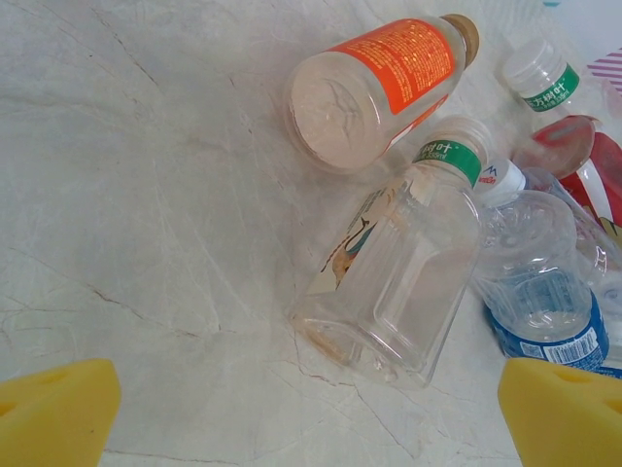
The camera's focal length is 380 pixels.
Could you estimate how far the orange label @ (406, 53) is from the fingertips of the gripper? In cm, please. Approximately 15.9 cm.
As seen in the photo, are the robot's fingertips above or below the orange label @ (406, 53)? In the photo, the robot's fingertips are below the orange label @ (406, 53).
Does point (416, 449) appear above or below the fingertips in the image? In the image, point (416, 449) is below the fingertips.
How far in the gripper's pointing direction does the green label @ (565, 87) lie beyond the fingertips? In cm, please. The green label @ (565, 87): 26.3 cm.
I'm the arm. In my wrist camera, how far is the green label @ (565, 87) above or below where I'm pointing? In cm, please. A correction of 4.5 cm up.
